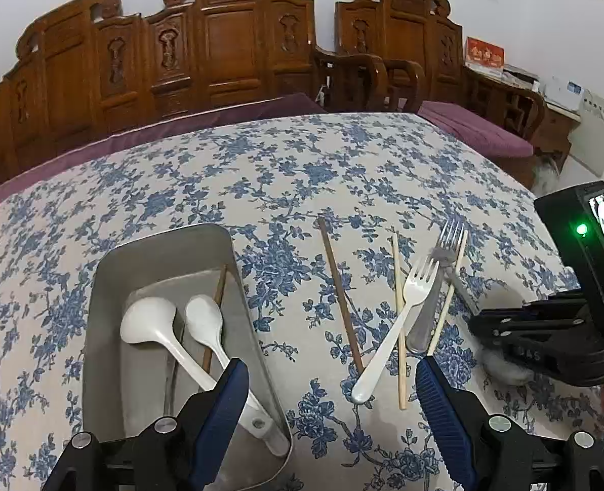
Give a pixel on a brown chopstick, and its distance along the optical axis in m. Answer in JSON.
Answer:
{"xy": [341, 294], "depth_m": 0.269}

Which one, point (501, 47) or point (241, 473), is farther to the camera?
point (501, 47)

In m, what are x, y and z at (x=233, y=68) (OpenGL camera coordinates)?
(-0.289, 0.715, -1.092)

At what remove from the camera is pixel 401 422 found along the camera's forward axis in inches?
7.11

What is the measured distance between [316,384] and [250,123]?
0.563 metres

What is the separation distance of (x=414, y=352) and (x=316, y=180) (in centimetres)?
27.8

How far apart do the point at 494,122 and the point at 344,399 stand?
1.496 m

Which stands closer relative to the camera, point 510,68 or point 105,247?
point 105,247

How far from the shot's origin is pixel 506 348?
0.517ft

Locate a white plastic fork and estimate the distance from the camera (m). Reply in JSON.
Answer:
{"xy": [400, 319], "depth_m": 0.245}

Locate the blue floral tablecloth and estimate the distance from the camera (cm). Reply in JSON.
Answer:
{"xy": [283, 177], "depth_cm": 43.2}

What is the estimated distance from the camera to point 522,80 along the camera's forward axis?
1292 millimetres

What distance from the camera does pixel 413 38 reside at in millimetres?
1196

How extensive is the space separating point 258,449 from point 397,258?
217 millimetres

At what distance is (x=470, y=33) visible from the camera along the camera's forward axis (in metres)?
1.220

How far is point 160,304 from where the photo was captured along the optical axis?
0.233 m

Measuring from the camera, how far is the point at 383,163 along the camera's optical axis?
1.558 ft

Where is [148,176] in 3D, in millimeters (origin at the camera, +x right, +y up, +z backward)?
(-252, 119, -459)

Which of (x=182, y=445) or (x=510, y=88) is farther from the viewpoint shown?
(x=510, y=88)

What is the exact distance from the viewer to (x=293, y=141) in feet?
1.773

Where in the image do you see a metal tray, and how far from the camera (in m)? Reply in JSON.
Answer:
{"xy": [162, 263], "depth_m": 0.270}
